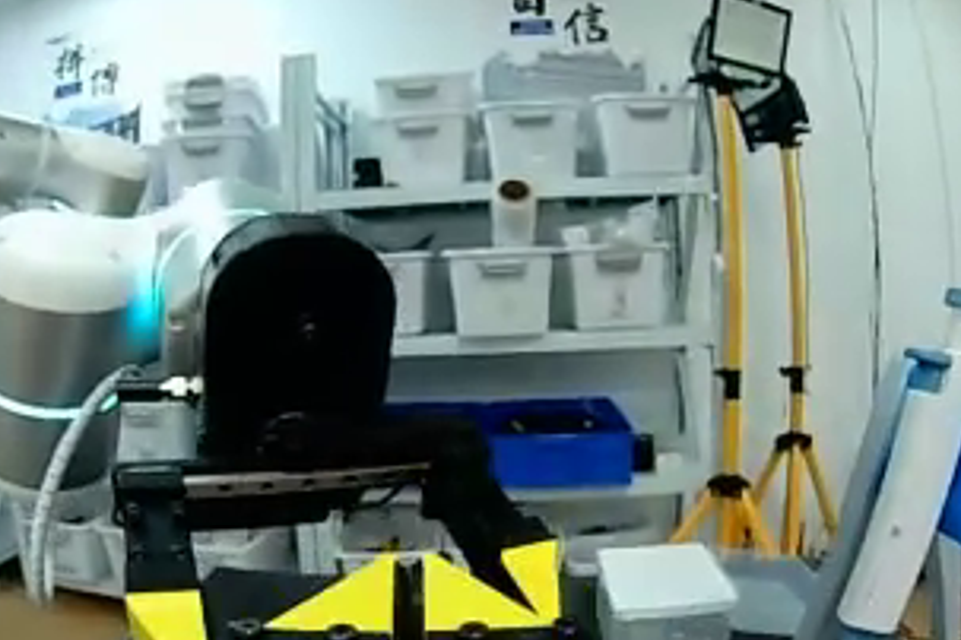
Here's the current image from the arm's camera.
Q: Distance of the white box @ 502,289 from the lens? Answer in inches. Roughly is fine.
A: 68 in
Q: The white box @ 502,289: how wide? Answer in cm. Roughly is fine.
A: 26 cm
